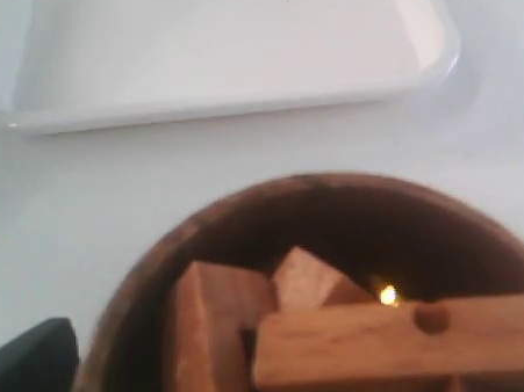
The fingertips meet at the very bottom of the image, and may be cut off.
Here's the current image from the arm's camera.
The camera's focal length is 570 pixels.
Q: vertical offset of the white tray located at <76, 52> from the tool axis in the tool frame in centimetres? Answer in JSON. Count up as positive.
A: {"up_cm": 5.9}
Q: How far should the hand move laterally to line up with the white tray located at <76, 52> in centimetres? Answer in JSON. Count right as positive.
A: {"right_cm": -8.7}
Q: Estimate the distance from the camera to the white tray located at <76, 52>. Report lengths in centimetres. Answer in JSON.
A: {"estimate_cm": 22.7}
